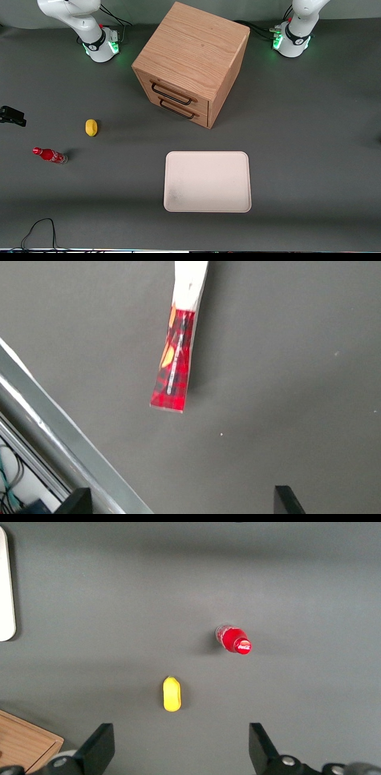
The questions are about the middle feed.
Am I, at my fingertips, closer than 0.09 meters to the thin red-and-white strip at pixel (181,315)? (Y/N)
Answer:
N
